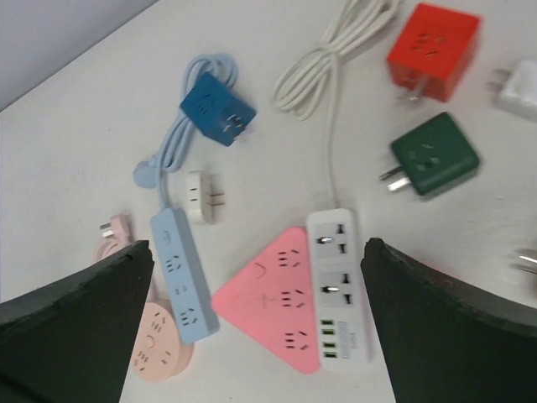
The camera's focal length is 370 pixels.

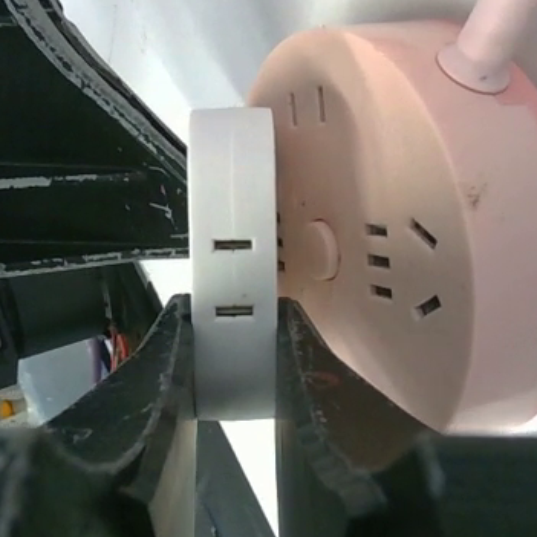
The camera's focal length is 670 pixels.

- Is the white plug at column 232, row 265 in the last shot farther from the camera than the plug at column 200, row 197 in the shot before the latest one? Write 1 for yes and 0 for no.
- 0
